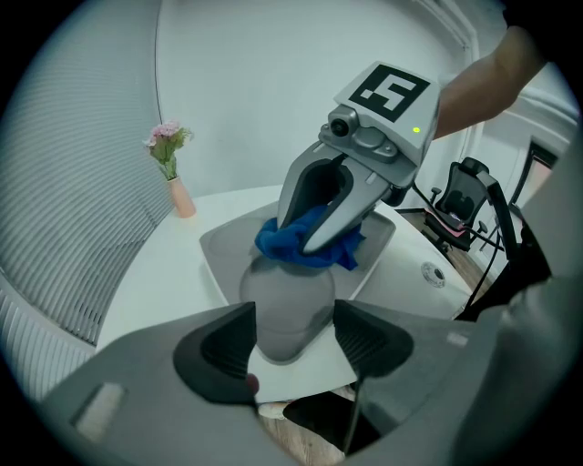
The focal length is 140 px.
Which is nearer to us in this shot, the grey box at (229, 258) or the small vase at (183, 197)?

The grey box.

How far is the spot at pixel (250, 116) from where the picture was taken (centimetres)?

78 cm.

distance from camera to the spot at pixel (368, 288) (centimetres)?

21 cm.

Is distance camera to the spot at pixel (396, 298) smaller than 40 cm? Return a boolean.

True

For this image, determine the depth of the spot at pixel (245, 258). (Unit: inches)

6 in.

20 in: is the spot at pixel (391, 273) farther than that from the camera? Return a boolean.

False

